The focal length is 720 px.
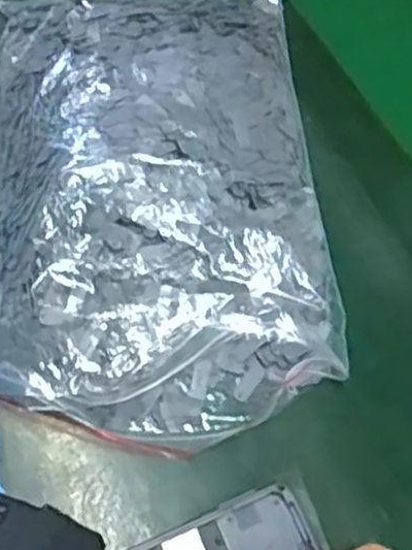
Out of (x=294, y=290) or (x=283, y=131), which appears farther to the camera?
(x=283, y=131)

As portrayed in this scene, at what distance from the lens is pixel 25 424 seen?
359 millimetres

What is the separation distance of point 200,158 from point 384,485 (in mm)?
190

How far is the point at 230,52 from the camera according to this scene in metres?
0.43

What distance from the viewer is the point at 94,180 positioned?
0.38 metres

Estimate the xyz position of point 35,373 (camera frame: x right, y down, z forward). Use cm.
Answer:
(-8.1, 4.6, 34.2)

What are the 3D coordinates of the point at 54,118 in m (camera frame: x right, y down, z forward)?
(-0.086, -0.089, 0.399)

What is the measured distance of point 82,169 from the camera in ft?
1.25

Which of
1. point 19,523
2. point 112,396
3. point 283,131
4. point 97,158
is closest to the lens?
point 19,523

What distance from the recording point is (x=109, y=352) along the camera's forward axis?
349mm

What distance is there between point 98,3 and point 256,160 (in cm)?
15.3

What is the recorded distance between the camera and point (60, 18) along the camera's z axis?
444mm

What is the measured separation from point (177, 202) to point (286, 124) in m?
0.09

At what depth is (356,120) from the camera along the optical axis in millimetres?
461

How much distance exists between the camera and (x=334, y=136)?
0.45 meters

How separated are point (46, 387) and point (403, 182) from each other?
0.24 metres

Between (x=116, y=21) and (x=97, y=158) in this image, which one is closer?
(x=97, y=158)

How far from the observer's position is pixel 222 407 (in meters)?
0.37

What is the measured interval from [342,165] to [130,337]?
0.17m

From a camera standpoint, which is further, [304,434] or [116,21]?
[116,21]

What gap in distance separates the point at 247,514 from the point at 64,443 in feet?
0.31

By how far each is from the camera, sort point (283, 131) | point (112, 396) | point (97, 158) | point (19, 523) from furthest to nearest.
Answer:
point (283, 131) > point (97, 158) > point (112, 396) > point (19, 523)

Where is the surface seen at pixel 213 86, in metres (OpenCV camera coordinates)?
(0.005, -0.110, 0.416)
